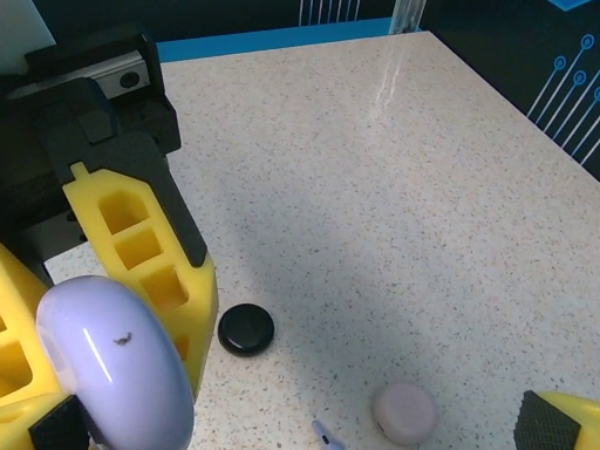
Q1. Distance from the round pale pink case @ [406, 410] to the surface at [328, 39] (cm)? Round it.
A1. 65

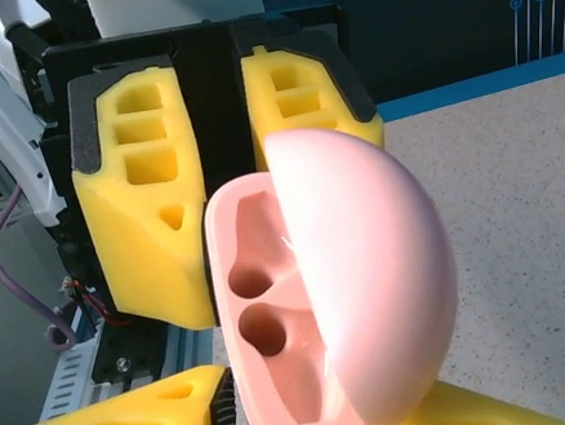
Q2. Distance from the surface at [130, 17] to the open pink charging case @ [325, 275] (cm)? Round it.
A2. 13

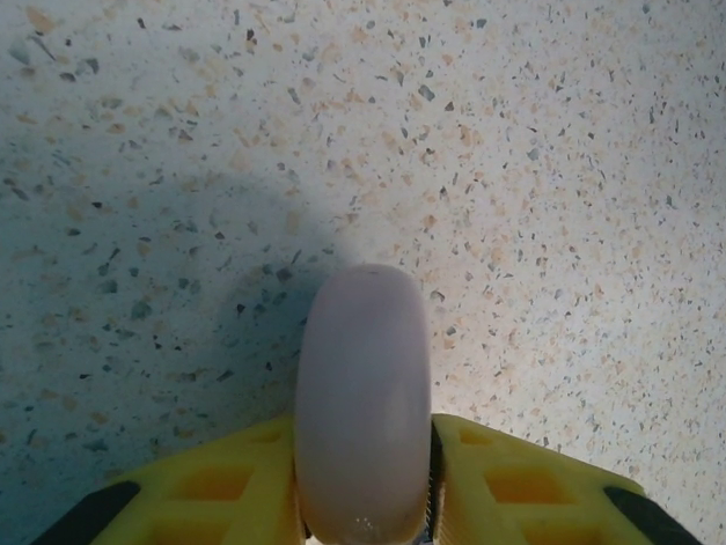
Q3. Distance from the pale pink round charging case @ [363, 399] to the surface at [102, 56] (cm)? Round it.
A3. 8

